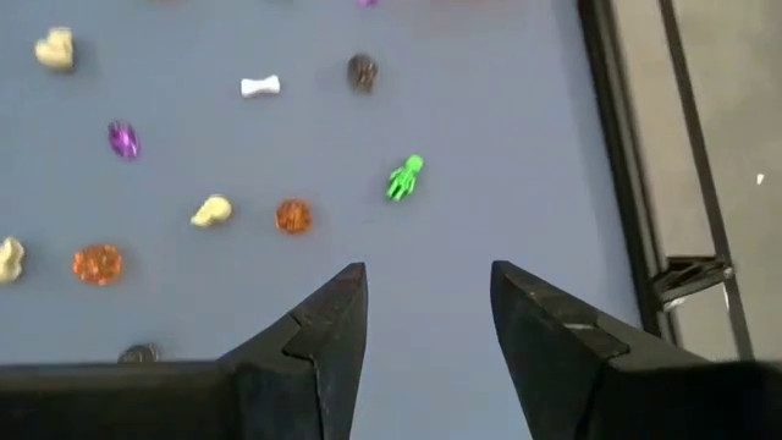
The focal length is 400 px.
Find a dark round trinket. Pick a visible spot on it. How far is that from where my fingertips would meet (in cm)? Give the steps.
Where the fingertips would meet: at (428, 285), depth ≈ 10.9 cm
Dark round trinket: at (362, 66), depth ≈ 27.5 cm
Forward = object depth - fingertip depth = 27.5 - 10.9 = 16.6 cm
Right of the fingertips ≈ -3.0 cm
Down from the fingertips ≈ -12.3 cm
Total distance = sqrt(forward^2 + right^2 + down^2) = sqrt(16.6^2 + (-3.0)^2 + (-12.3)^2) = 20.9 cm
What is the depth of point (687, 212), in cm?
143.3
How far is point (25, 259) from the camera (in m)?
0.225
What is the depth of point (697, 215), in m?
1.445
